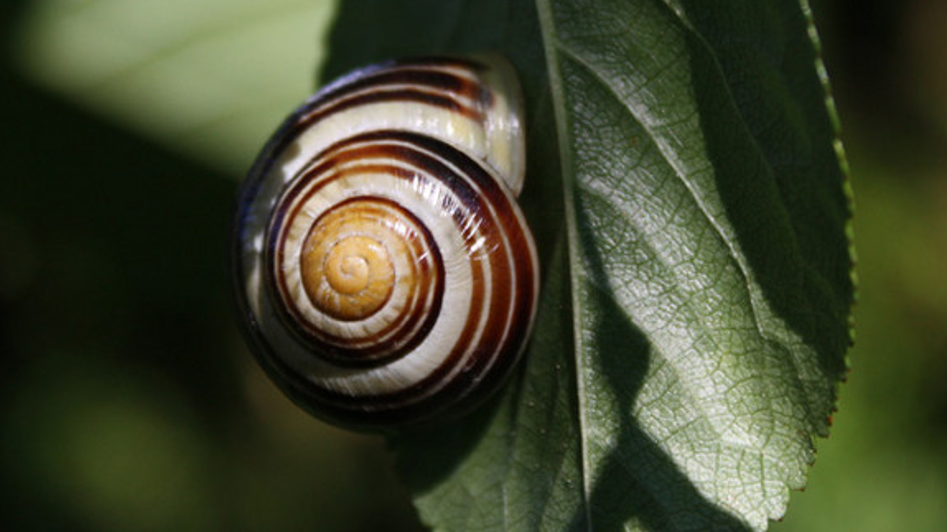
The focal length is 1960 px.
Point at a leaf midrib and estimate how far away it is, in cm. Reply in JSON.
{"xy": [557, 104], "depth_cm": 10.6}
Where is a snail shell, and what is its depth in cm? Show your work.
Pixel: (389, 242)
Edge pixels: (353, 427), (432, 58)
Span in the image = sqrt((432 - 353)^2 + (427 - 58)^2) = 377 px
Real span: about 2.1 cm
Depth = focal length * real span / span in the image = 1960 * 2.1 / 377 = 10.9 cm
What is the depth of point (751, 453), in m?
0.102
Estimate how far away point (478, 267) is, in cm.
10.9
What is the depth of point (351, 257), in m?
0.111
